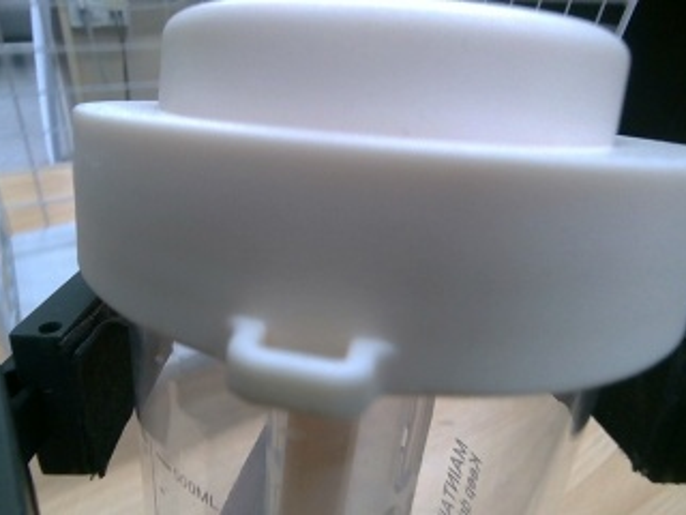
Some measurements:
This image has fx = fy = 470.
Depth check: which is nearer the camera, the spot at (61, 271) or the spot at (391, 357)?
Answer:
The spot at (391, 357).
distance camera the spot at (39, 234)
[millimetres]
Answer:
334 millimetres.
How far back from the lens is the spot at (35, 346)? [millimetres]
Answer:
64 millimetres.
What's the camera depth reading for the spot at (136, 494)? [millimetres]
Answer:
198 millimetres.
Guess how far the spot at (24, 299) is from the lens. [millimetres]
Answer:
280 millimetres.
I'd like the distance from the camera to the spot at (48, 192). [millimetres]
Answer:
386 millimetres.
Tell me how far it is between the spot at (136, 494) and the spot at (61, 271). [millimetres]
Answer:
178 millimetres.
